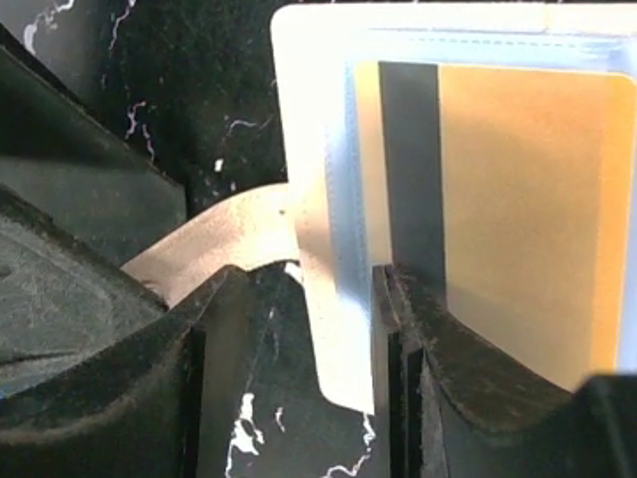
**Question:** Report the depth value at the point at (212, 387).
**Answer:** 108 mm

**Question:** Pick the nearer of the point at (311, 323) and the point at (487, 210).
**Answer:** the point at (487, 210)

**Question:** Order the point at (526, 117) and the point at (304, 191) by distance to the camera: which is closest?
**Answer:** the point at (526, 117)

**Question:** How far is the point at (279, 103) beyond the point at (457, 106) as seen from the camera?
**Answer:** 34 mm

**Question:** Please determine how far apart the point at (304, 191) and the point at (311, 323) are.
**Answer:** 38 mm

